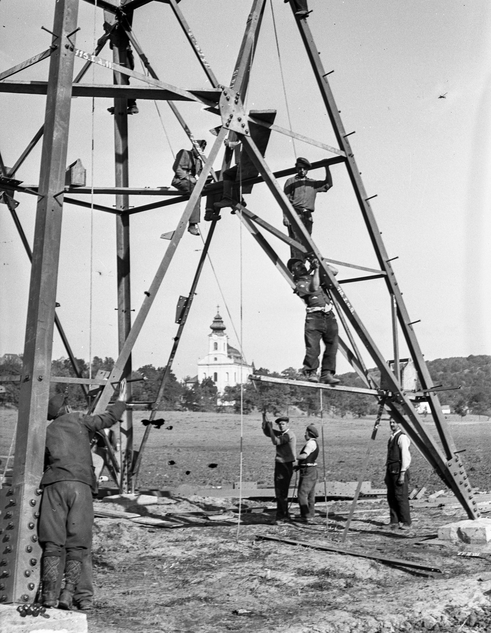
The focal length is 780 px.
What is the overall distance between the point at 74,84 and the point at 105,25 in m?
6.25

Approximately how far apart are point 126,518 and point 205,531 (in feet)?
5.38

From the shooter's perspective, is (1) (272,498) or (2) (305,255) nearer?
(2) (305,255)

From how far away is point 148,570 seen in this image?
8891mm

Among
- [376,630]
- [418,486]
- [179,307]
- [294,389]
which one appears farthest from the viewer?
[294,389]

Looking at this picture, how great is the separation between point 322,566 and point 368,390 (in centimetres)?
284

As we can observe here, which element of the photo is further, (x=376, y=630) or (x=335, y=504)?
(x=335, y=504)

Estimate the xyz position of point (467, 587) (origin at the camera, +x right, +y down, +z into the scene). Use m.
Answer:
(2.08, 2.54, 7.34)

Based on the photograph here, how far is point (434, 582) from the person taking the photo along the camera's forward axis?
7895 millimetres

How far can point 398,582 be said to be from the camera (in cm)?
821

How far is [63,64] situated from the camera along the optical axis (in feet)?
23.3

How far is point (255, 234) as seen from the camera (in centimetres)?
1179

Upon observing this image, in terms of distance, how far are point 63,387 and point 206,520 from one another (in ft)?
20.4

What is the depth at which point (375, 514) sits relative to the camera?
13438mm

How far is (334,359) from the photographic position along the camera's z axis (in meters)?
11.2

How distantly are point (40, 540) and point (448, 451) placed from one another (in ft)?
22.4

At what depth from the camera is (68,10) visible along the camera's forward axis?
7.23 metres

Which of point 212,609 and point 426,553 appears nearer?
point 212,609

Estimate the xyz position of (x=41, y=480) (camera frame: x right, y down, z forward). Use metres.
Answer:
(-1.73, 1.39, 6.64)

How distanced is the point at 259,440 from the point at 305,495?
29.1m

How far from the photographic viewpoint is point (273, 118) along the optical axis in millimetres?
10328

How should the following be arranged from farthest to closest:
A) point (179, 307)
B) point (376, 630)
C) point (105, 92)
1. point (179, 307)
2. point (105, 92)
3. point (376, 630)

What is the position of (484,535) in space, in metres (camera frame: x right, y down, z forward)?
(3.24, 2.97, 10.59)
